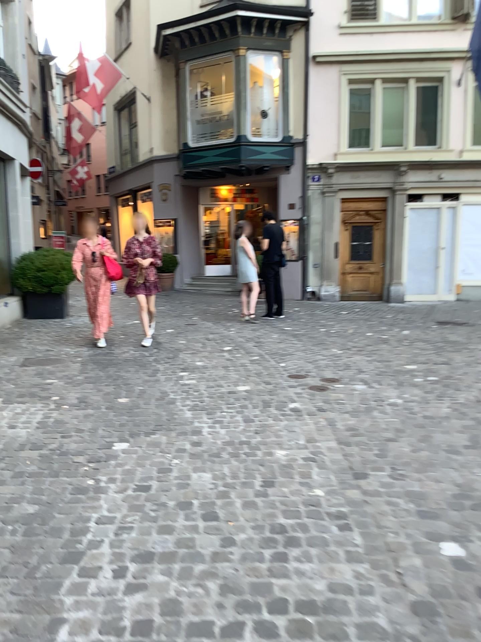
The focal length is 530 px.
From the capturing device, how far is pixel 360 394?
460 cm

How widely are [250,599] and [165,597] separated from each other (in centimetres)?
32

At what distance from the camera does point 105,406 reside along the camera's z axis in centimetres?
420

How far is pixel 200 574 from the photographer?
211 centimetres

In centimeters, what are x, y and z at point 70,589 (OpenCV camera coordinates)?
(-64, 104, 200)

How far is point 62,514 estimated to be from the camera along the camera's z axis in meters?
2.54

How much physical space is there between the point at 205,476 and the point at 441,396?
94.8 inches

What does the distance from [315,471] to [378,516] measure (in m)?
0.56

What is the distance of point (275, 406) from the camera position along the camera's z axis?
14.0 ft

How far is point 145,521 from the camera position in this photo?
2482 mm

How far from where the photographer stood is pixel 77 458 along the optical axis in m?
3.18

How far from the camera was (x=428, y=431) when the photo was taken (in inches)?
144

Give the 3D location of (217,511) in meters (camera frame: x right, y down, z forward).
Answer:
(-0.10, 0.96, 2.59)

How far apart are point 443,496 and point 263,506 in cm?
93

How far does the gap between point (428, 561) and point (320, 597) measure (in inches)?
20.4

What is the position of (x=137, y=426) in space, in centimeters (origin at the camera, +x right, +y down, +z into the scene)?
(-72, 79, 376)

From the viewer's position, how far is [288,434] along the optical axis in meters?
3.66
